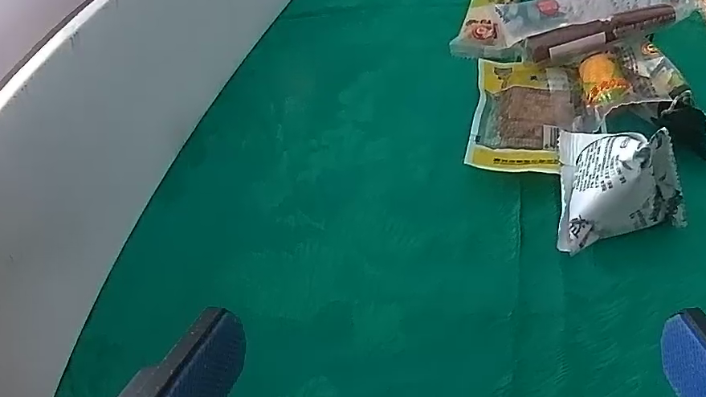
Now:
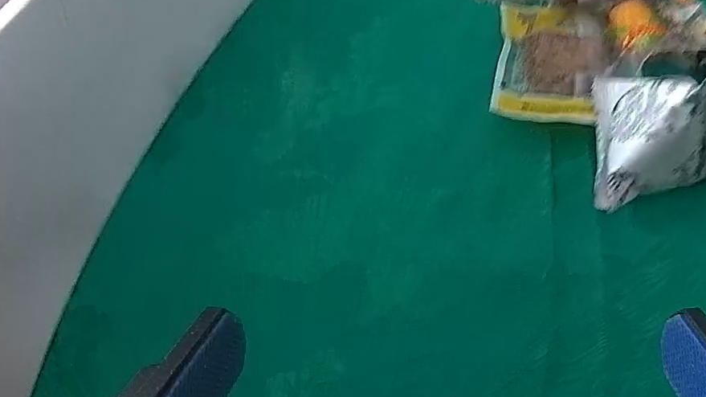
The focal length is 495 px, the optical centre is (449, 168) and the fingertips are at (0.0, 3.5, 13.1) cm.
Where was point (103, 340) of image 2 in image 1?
[115, 367]
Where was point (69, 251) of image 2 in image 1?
[81, 285]
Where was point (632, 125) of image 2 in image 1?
[591, 177]
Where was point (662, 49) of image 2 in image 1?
[624, 102]
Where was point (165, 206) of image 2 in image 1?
[170, 247]
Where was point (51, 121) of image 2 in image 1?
[68, 167]
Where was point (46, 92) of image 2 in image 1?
[64, 139]
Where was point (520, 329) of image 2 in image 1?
[488, 360]
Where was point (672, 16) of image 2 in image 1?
[637, 68]
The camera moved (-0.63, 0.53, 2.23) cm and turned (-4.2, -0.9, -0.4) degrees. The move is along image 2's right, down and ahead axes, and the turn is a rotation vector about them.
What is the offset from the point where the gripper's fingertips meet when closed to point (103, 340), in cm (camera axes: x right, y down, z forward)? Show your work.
Same point in image 1: (115, 367)
Lens distortion: too large to triangulate
Depth by eye ≈ 14.9 cm
Right of the camera ≈ -13.5 cm
Down from the camera ≈ 6.7 cm
From the fingertips = (right, down, depth) - fingertips = (-13.5, 6.7, 14.9) - (0.0, 3.5, 13.1) = (-13.5, 3.2, 1.8) cm
Is that point where the fingertips would close? no
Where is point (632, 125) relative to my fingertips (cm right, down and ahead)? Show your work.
Same point in image 1: (591, 177)
Lens distortion: too large to triangulate
Depth by eye ≈ 16.8 cm
Right of the camera ≈ 6.6 cm
Down from the camera ≈ -1.5 cm
From the fingertips = (right, down, depth) - fingertips = (6.6, -1.5, 16.8) - (0.0, 3.5, 13.1) = (6.6, -5.0, 3.7) cm
Is that point where the fingertips would close? no
